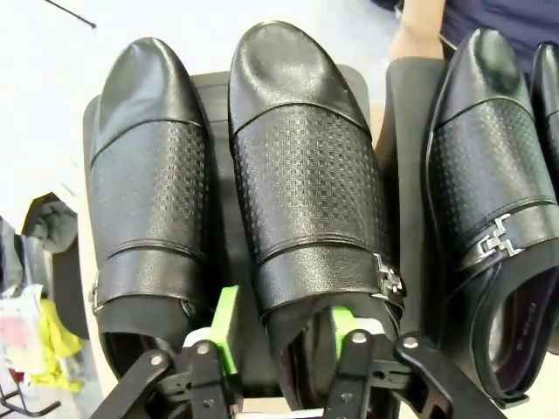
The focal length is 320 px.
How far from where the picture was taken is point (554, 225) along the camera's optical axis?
0.439 feet

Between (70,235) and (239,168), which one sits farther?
(70,235)

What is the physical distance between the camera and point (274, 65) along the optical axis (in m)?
0.164

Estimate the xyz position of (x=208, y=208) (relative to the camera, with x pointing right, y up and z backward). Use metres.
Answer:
(-0.043, 0.004, -0.176)

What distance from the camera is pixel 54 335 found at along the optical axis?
40.08 inches

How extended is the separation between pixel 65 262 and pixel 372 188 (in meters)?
0.968

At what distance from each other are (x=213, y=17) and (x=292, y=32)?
143.3 centimetres

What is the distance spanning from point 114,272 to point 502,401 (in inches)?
9.49

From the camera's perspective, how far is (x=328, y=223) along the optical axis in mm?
128

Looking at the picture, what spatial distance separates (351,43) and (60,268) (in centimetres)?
129.6

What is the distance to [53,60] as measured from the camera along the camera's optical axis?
51.73 inches

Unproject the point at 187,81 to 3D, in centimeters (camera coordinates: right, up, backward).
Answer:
(-6.0, 8.4, -18.1)

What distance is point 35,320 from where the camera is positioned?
0.997 m

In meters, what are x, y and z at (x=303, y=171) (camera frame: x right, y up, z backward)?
(0.009, 0.019, -0.135)

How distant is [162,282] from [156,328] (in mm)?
22

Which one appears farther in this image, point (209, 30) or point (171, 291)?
point (209, 30)

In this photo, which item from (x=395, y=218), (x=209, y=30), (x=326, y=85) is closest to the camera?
(x=326, y=85)

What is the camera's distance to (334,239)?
12.5 cm

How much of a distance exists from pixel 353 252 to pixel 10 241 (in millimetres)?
1552

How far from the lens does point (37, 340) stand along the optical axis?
98.7cm

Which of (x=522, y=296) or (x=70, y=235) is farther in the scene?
(x=70, y=235)

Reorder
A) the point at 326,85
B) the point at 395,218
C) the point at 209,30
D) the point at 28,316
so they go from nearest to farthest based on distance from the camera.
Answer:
the point at 326,85, the point at 395,218, the point at 28,316, the point at 209,30

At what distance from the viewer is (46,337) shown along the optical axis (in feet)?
3.293
